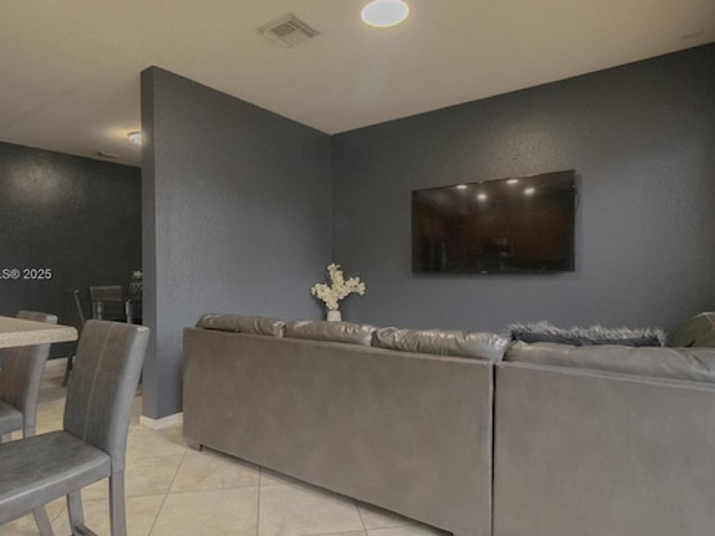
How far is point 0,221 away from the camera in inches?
178

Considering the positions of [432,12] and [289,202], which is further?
[289,202]

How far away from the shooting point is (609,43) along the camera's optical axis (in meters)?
3.01

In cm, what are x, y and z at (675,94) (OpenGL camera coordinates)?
(229, 125, -323)

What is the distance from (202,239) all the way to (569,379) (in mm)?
2797

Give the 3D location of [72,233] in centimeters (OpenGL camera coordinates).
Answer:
(-360, 43, -517)

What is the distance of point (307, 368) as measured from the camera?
2003mm

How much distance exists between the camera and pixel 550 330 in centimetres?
225

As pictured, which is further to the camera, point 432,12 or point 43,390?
point 43,390

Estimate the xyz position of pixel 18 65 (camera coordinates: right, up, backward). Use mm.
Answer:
(-2437, 1452, -2943)

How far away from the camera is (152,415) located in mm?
2990

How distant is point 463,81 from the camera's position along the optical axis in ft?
11.5

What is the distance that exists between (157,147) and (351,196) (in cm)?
223

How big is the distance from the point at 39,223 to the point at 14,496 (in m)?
4.96

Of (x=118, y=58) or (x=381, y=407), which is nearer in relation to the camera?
(x=381, y=407)

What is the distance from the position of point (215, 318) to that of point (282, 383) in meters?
0.64

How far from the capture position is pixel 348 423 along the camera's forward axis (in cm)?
189

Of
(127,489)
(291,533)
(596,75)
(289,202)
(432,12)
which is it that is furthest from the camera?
(289,202)

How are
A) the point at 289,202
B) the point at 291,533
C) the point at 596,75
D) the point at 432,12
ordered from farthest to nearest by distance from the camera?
the point at 289,202
the point at 596,75
the point at 432,12
the point at 291,533

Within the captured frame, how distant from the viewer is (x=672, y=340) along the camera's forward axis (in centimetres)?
253

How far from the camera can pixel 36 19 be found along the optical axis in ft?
7.90

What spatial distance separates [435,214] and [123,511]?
3501mm

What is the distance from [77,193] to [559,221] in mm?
5518
